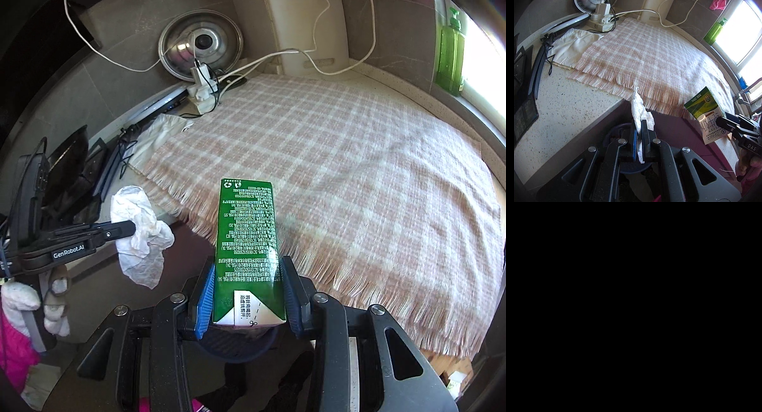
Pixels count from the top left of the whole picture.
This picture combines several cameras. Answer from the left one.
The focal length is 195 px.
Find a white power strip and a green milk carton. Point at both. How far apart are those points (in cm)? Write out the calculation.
White power strip: at (203, 92), depth ≈ 42.0 cm
Green milk carton: at (247, 247), depth ≈ 11.6 cm
Difference in the image plane ≈ 34.3 cm
Depth difference = 42.0 - 11.6 = 30.4 cm
Distance = √(difference in the image plane² + depth difference²) = √(34.3² + 30.4²) = 45.8 cm
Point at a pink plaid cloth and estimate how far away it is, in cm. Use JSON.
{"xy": [363, 165], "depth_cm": 23.3}
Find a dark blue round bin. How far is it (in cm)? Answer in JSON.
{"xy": [240, 345], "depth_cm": 46.1}
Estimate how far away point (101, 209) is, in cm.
33.6
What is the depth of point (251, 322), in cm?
9.2
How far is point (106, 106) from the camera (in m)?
0.510
